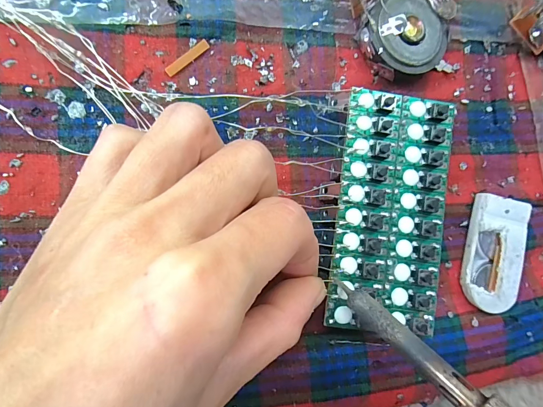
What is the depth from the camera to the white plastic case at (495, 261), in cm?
14.9
